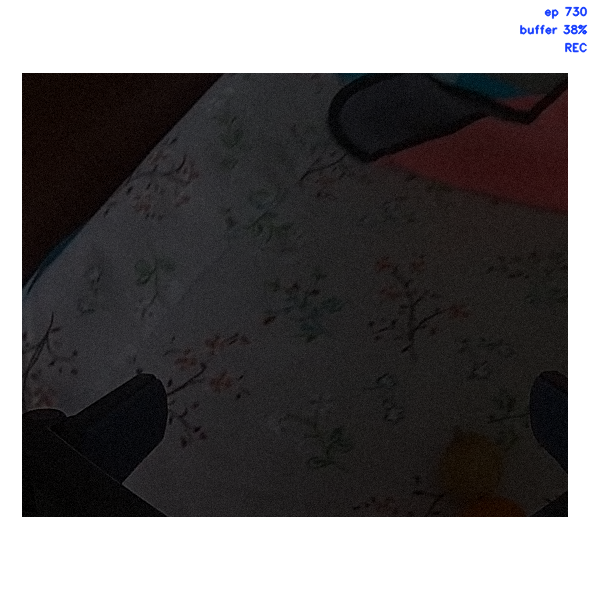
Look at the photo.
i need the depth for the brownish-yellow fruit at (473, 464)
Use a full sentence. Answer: The distance from the camera to the brownish-yellow fruit at (473, 464) is 226 millimetres.
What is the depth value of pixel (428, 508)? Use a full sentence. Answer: In this image, the depth of pixel (428, 508) is roughly 236 millimetres.
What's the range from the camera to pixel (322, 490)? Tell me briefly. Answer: The photo places pixel (322, 490) at a depth of 240 millimetres.
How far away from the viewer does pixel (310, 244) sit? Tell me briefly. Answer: Pixel (310, 244) is at a depth of 317 millimetres.
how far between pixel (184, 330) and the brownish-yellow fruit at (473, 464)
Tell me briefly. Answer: Pixel (184, 330) and the brownish-yellow fruit at (473, 464) are 147 millimetres apart.
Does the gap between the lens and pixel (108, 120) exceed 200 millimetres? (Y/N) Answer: Y.
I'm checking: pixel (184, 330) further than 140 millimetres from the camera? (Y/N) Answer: Y.
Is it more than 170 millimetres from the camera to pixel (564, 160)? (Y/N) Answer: Y.
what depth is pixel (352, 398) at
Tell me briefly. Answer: The depth of pixel (352, 398) is 263 millimetres.
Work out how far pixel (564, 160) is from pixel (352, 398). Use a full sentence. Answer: The real-world distance between pixel (564, 160) and pixel (352, 398) is approximately 193 millimetres.
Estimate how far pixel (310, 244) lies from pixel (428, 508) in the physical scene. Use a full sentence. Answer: Taking depth into account, pixel (428, 508) and pixel (310, 244) are 151 millimetres apart.
